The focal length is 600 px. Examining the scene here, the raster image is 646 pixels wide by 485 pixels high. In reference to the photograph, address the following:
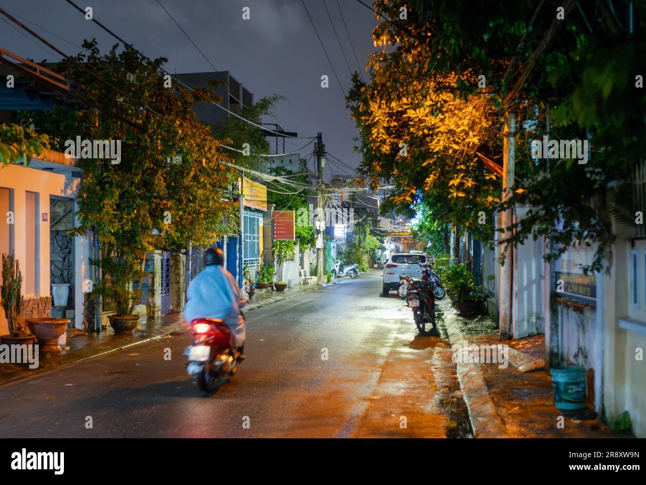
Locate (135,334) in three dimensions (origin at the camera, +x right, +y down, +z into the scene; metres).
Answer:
(-4.49, 2.20, 14.52)

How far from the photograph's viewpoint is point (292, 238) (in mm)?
34226

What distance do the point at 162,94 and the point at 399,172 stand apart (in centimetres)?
650

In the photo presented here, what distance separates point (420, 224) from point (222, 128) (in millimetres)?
12816

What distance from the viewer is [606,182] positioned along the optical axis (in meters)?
6.35

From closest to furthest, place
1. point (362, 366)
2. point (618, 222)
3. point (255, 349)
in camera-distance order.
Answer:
1. point (618, 222)
2. point (362, 366)
3. point (255, 349)

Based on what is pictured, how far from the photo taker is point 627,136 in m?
3.63

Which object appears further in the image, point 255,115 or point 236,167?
point 255,115

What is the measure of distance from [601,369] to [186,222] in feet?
37.4

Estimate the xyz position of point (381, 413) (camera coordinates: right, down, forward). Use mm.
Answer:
(688, 2020, 7142)

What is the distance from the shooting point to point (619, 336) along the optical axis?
240 inches

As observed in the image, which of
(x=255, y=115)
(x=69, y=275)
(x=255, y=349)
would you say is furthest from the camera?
(x=255, y=115)

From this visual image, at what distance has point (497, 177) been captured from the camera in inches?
566

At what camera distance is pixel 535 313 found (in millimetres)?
11804

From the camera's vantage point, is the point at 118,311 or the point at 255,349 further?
the point at 118,311

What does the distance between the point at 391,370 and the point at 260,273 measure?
74.1ft

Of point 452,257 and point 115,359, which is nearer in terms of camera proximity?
point 115,359

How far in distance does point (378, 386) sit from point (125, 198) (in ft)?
27.7

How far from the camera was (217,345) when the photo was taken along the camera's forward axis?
816cm

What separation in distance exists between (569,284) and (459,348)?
4141 mm

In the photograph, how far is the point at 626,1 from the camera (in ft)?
14.1

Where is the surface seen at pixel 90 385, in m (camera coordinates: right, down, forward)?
(-3.41, 2.10, 8.88)

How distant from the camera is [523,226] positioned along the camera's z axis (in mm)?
7147
